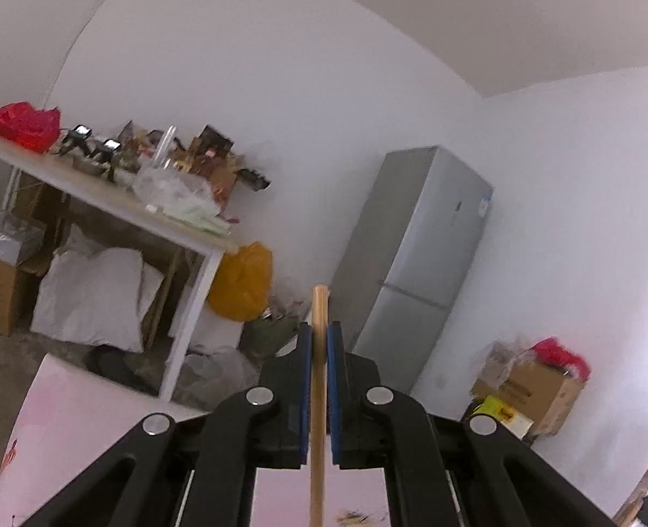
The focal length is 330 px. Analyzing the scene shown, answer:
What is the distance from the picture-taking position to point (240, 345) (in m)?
1.93

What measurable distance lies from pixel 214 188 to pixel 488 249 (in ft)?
5.81

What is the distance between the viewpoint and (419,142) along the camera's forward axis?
2.46 metres

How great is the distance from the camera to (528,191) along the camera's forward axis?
1.87 metres

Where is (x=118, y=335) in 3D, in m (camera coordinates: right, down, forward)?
(-0.928, 0.334, 1.278)

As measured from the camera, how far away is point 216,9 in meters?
1.80

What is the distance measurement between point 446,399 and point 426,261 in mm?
906

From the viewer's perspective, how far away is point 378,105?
2.31 meters

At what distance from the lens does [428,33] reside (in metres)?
2.13

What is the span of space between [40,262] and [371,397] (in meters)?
1.45

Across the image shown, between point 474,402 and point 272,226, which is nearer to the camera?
point 474,402

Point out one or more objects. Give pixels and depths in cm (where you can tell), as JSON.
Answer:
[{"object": "upright wooden chopstick", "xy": [316, 474]}, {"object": "grey fridge", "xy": [419, 263], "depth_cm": 195.2}]

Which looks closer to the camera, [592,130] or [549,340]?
[549,340]

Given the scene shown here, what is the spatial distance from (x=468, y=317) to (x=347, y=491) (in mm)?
1810

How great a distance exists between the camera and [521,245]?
1.82m

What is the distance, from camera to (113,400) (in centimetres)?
41.4

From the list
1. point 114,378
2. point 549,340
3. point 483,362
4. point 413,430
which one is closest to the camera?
point 413,430

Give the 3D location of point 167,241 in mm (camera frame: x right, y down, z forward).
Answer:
(-912, -122, 1784)
